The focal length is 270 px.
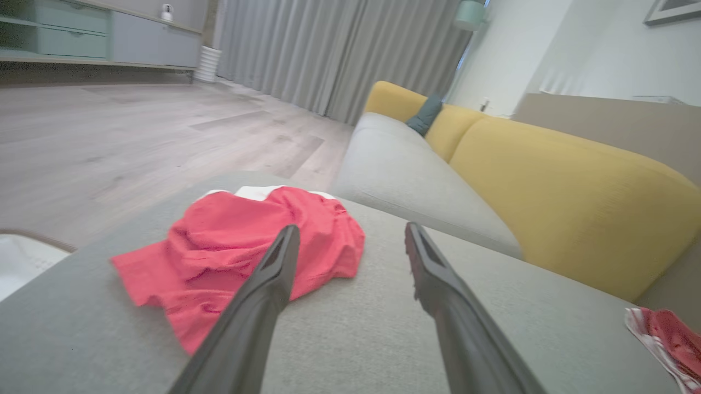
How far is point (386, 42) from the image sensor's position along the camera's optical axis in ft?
11.163

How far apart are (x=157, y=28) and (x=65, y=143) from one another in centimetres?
156.1

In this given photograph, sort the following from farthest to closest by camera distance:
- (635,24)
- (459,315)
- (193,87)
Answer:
(193,87), (635,24), (459,315)

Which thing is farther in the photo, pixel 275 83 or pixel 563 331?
pixel 275 83

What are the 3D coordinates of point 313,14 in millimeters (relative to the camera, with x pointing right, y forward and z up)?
(-467, 3313, 2462)

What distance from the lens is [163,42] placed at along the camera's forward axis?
7.007 ft

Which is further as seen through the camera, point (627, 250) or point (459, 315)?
point (627, 250)

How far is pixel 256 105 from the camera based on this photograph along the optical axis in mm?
2819

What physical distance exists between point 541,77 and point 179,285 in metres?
2.199

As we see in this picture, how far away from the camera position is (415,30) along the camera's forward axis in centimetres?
332.7

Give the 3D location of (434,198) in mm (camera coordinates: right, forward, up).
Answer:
(246, 783, 31)

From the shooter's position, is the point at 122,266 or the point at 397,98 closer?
the point at 122,266

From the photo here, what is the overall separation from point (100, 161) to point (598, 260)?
5.530ft

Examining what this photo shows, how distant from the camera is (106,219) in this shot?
767 millimetres

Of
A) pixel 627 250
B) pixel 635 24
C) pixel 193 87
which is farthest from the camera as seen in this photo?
pixel 193 87

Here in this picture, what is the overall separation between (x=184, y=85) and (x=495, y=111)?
2831 mm

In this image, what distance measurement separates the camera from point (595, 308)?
450mm

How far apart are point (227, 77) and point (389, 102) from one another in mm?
2395

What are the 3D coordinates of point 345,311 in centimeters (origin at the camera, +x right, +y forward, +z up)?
(-0.5, 27.2, -10.4)

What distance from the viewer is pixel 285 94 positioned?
369.7 centimetres

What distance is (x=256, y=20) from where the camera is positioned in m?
3.366

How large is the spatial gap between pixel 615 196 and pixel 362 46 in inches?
139.22

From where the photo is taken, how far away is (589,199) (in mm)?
664
